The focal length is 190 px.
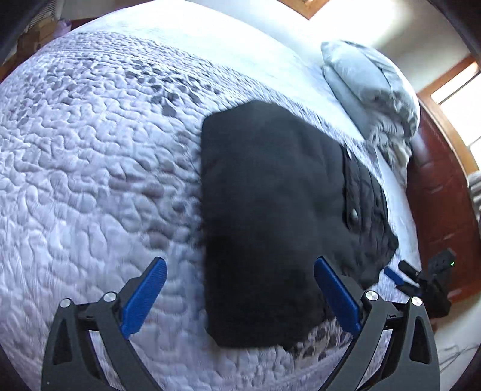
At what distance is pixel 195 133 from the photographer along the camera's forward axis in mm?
229

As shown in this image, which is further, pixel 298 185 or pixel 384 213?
pixel 384 213

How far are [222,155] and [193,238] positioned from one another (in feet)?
0.26

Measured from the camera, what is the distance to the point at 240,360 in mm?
139

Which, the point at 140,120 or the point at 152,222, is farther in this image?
the point at 140,120

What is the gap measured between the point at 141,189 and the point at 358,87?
1032 millimetres

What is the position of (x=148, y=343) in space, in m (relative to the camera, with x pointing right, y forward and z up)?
(-0.075, 0.106, -0.114)

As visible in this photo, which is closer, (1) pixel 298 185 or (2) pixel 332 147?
(1) pixel 298 185

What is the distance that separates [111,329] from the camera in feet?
0.14

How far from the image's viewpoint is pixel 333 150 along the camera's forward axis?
196 mm

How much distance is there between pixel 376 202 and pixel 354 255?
4.95 inches

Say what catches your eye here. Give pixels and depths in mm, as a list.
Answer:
- white quilted bed cover [90,165]: 134 mm
- grey pillow [369,90]: 596 mm

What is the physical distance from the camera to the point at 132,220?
0.458ft

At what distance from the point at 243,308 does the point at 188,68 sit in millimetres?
417

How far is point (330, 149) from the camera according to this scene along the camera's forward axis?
0.19 metres

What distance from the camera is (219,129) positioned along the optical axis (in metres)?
0.18

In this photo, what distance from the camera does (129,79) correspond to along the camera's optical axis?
0.20 metres

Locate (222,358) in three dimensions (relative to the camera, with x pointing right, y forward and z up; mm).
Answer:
(-17, 132, -147)
